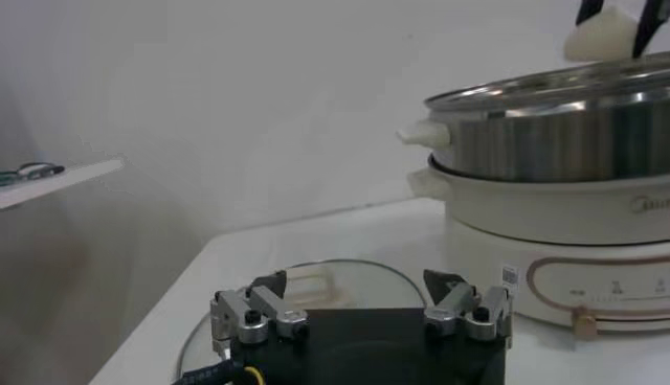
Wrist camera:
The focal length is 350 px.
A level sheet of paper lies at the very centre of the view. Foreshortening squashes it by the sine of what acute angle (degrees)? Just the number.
16
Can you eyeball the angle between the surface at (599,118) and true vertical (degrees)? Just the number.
3
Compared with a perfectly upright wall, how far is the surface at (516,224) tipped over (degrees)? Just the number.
2
